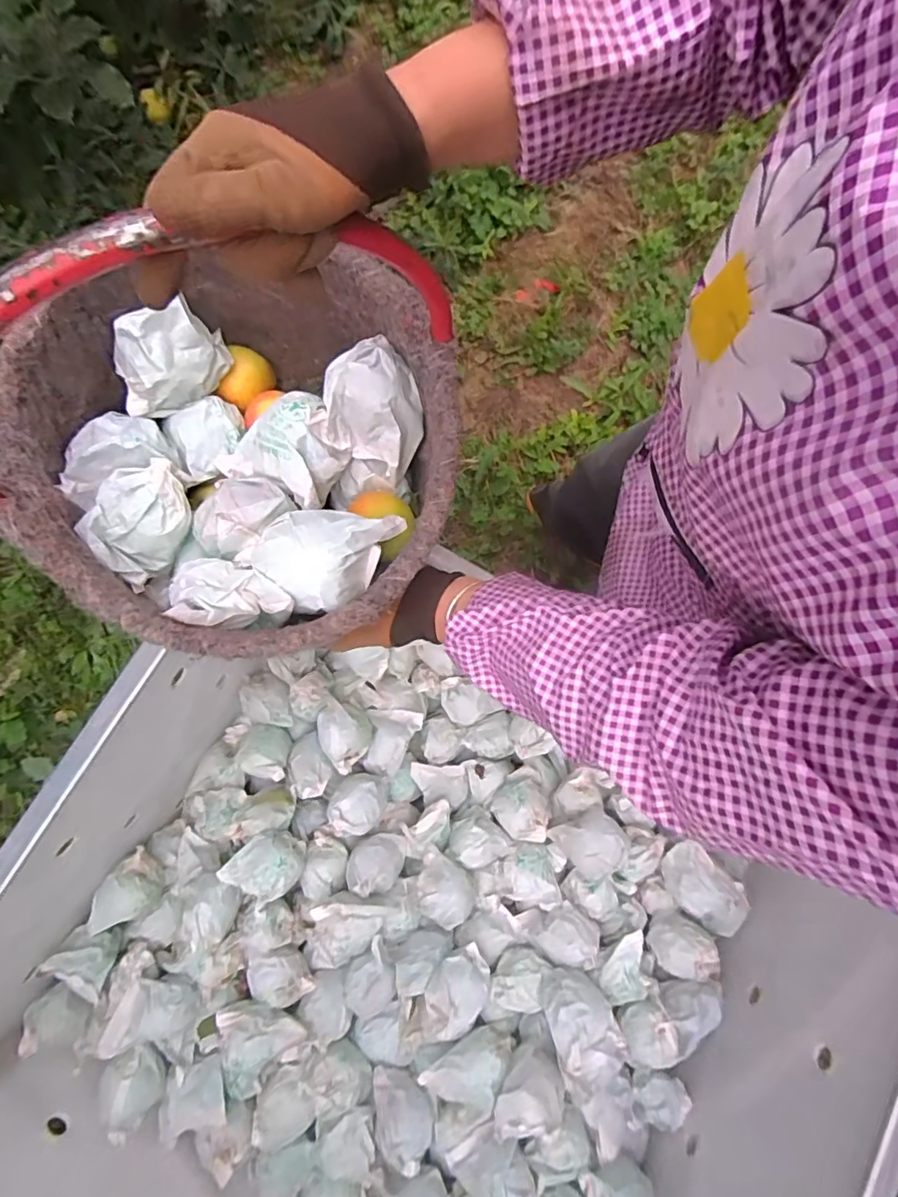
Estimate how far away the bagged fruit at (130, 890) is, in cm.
93.0
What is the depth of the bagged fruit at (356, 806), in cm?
99.7
